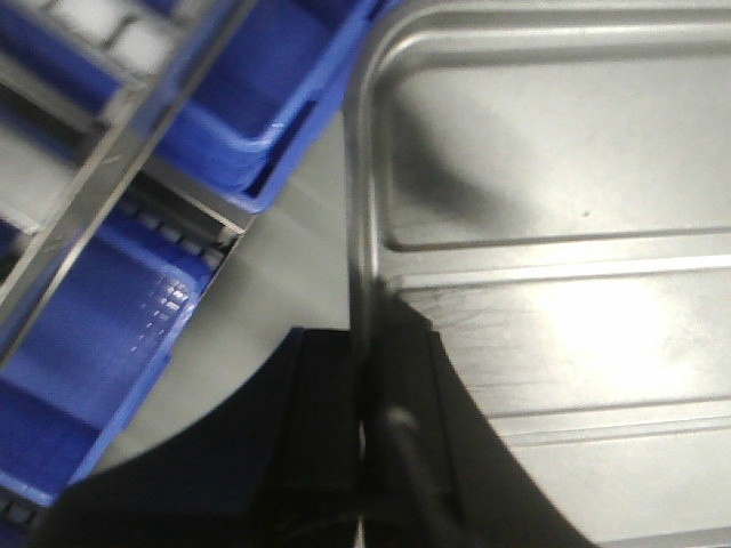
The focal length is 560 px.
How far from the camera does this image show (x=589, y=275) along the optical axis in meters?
0.133

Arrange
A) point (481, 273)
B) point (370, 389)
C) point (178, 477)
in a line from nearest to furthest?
1. point (178, 477)
2. point (370, 389)
3. point (481, 273)

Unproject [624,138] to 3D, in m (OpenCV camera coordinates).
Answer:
(0.061, -0.025, 0.127)

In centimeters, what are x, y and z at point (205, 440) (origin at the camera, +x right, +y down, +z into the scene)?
(-1.8, 2.4, 7.1)

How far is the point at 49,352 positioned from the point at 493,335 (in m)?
0.837

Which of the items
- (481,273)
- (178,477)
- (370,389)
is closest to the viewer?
(178,477)

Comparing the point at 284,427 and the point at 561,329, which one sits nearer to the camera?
the point at 284,427

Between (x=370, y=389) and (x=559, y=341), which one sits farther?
(x=559, y=341)

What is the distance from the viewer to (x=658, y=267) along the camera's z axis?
0.135 meters

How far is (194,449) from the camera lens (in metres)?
0.069

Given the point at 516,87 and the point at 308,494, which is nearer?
the point at 308,494

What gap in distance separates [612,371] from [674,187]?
47 mm

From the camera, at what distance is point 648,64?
124 millimetres

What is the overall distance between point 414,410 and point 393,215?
5.5 cm

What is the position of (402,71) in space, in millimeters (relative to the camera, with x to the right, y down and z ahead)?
(10, -37, 118)

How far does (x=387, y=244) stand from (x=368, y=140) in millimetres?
24

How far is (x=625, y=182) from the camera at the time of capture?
0.129 metres

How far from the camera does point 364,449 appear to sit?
8.7 cm

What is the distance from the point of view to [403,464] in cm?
7.0

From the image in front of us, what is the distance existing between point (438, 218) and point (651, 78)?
55mm

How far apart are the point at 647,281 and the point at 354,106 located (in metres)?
0.081

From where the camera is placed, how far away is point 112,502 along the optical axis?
55 mm

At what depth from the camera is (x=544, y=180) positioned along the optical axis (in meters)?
0.128
